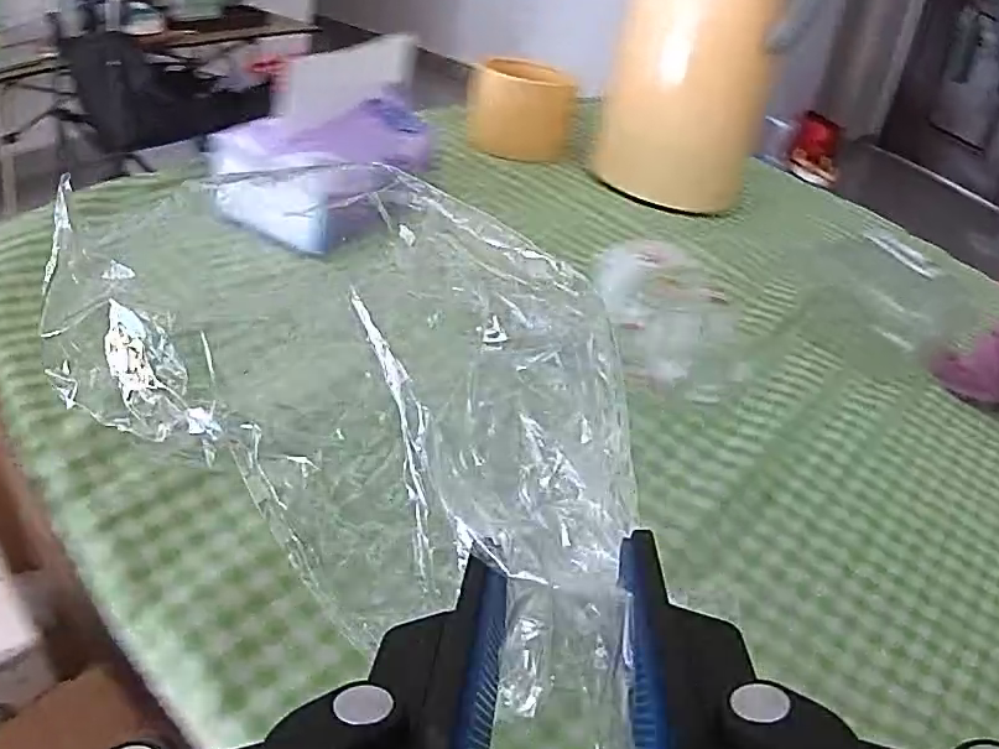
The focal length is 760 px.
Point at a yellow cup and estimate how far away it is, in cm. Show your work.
Pixel: (520, 105)
Edges: (468, 101), (572, 118)
Size in the image = √((572 − 468)² + (118 − 101)²) = 105 px
Actual size ≈ 9.4 cm
Distance = focal length × actual size ÷ size in the image = 760 × 9.4 ÷ 105 = 68.0 cm
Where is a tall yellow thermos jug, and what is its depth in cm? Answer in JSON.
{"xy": [706, 21], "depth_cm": 54.9}
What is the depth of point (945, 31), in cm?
399.8
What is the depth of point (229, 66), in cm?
201.0
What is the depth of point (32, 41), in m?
1.60
